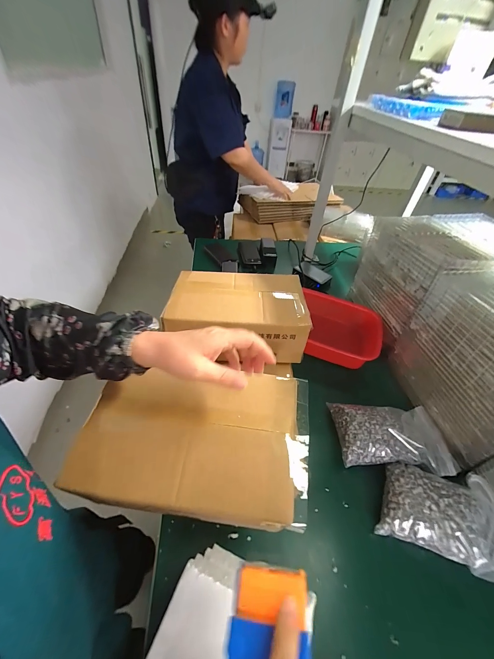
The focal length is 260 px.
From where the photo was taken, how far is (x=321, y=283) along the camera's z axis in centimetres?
92.4

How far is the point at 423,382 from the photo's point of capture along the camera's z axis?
578 millimetres

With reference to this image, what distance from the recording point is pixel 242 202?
1445mm

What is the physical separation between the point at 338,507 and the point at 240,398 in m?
0.311

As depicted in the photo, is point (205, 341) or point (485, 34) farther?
point (485, 34)

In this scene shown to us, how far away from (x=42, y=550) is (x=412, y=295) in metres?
0.744

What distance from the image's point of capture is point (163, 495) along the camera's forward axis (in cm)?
27.2

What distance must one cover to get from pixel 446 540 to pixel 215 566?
1.166 feet

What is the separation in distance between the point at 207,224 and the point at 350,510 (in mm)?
1391

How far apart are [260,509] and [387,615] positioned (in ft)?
1.037

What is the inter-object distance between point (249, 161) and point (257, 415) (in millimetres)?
1222

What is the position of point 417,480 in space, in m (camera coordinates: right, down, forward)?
(0.294, 0.260, 0.449)

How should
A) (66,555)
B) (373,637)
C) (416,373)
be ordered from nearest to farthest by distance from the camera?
(66,555) → (373,637) → (416,373)

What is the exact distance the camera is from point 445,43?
2.306ft

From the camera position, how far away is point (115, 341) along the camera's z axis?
262mm

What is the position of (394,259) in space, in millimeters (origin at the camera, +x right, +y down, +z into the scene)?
(385, -182, 681)

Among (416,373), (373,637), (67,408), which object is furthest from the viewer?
(67,408)

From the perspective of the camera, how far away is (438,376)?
0.543 m

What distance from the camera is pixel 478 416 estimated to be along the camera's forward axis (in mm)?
465

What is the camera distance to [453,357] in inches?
19.58

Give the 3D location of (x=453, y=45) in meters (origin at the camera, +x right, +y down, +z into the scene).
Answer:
(0.547, -0.752, 0.690)

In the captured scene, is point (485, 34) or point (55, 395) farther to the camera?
point (55, 395)

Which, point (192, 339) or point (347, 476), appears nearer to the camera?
point (192, 339)
